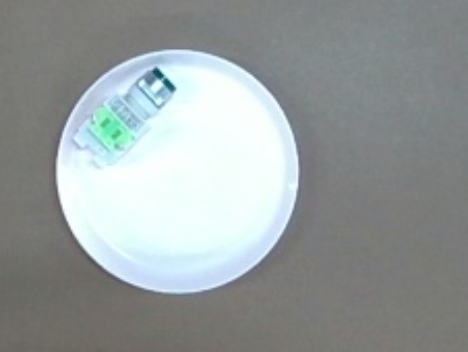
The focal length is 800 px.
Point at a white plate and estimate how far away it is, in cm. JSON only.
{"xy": [197, 199], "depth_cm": 62.6}
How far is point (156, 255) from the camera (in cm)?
63.1
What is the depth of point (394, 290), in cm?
63.6
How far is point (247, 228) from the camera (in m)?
0.63
